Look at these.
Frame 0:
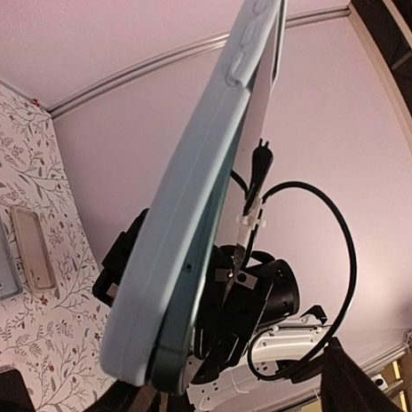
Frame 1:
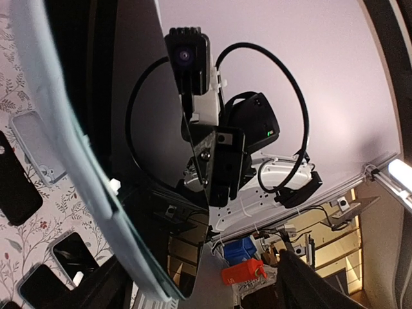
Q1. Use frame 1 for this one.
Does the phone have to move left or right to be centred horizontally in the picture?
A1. right

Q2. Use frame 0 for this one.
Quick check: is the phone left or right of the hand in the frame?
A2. left

